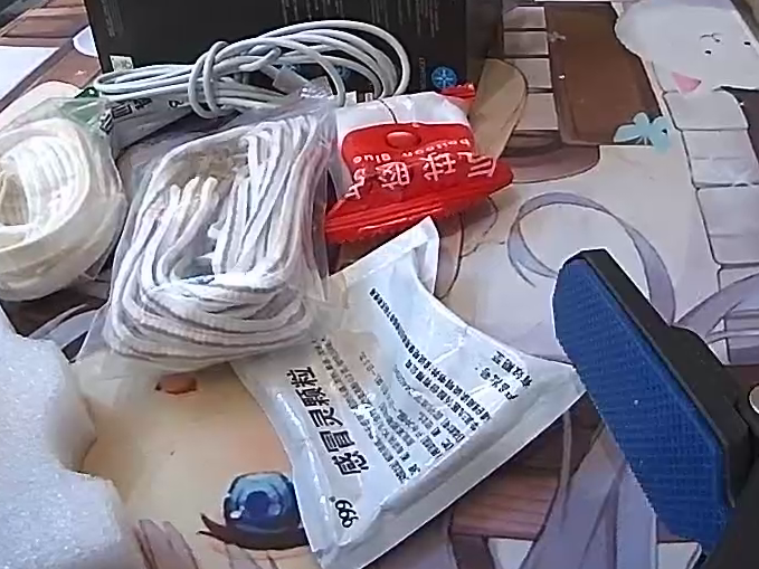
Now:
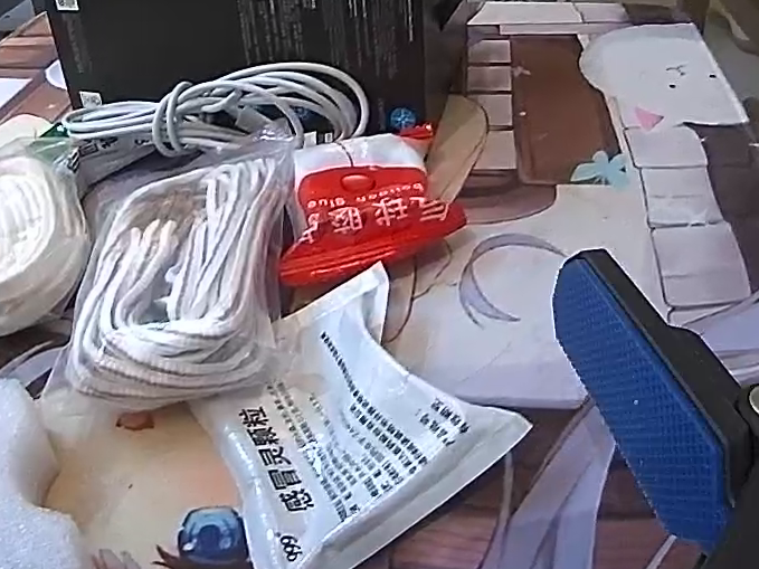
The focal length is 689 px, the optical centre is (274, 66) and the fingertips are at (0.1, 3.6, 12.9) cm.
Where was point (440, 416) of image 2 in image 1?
[502, 370]
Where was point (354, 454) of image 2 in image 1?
[411, 412]
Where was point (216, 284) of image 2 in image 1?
[262, 238]
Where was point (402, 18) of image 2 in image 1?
out of view
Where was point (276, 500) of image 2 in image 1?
[329, 463]
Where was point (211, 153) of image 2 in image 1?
[249, 113]
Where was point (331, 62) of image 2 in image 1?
[372, 19]
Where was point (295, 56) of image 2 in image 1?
[335, 14]
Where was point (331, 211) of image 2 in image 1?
[377, 167]
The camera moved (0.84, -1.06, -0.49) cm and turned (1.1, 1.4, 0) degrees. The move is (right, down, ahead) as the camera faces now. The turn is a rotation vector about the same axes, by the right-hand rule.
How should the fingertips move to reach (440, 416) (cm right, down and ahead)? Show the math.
In image 1: (502, 370)
Lens distortion: too large to triangulate
Estimated depth ~ 13.5 cm
Right of the camera ~ 3.7 cm
Down from the camera ~ 7.7 cm
From the fingertips = (right, down, depth) - fingertips = (3.7, 7.7, 13.5) - (0.1, 3.6, 12.9) = (3.6, 4.1, 0.6) cm
Between the fingers? no
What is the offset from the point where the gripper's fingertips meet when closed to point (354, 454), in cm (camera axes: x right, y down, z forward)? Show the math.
In image 1: (411, 412)
Lens distortion: too large to triangulate
Estimated depth ~ 14.1 cm
Right of the camera ~ 1.9 cm
Down from the camera ~ 9.0 cm
From the fingertips = (right, down, depth) - fingertips = (1.9, 9.0, 14.1) - (0.1, 3.6, 12.9) = (1.8, 5.4, 1.2) cm
Between the fingers? no
